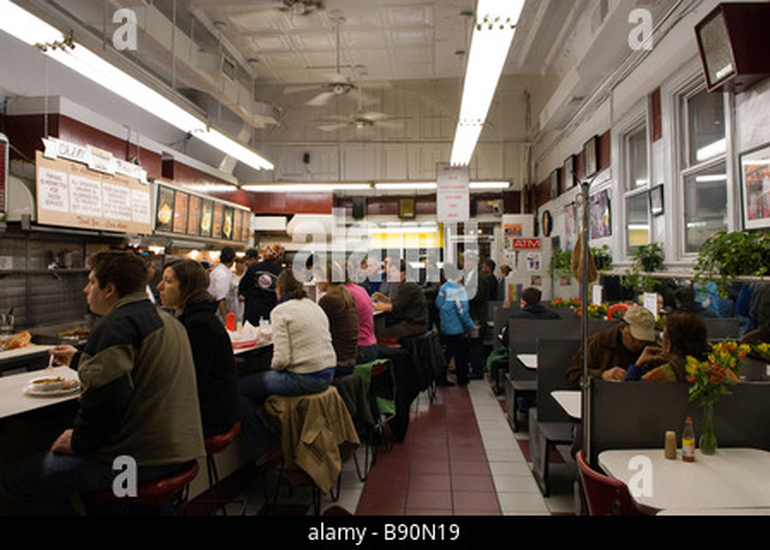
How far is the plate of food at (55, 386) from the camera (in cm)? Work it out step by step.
Opposite edges: (24, 388), (79, 388)
True span ≈ 28.4 cm
Span in the image = 79 − 24 = 55 px
Focal length ≈ 500 px
Depth = focal length × true span ÷ span in the image = 500 × 28.4 ÷ 55 = 258.2 cm
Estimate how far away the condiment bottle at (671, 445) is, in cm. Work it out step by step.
Opposite edges: (670, 430), (670, 459)
True span ≈ 14.3 cm
Span in the image = 459 − 430 = 29 px
Depth = focal length × true span ÷ span in the image = 500 × 14.3 ÷ 29 = 246.6 cm
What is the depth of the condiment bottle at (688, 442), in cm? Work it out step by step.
Opposite edges: (688, 416), (688, 462)
True span ≈ 22.5 cm
Span in the image = 462 − 416 = 46 px
Depth = focal length × true span ÷ span in the image = 500 × 22.5 ÷ 46 = 244.6 cm
